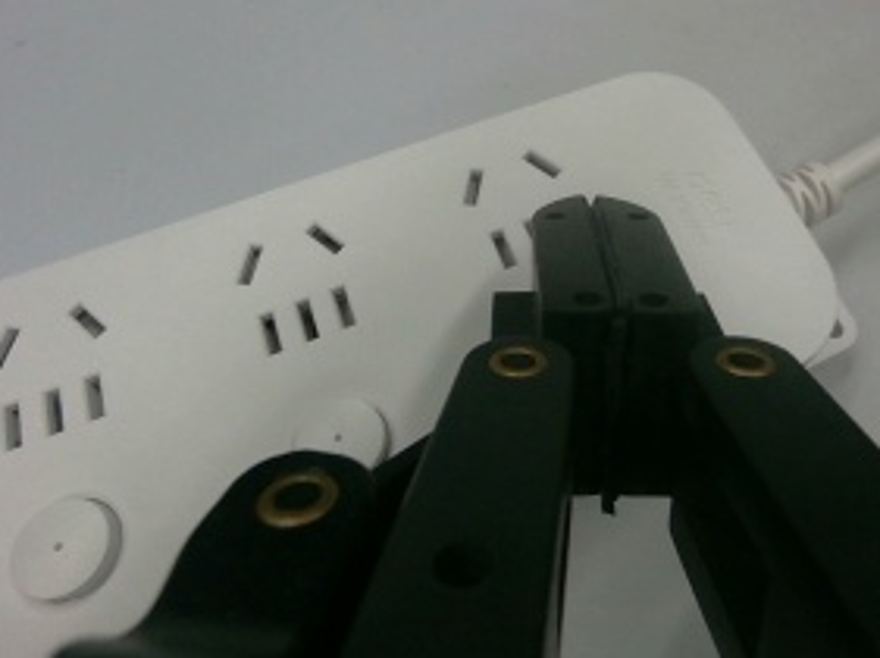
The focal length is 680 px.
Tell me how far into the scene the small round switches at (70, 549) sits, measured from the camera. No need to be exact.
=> 10 centimeters.
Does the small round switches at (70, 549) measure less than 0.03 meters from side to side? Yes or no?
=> Yes.
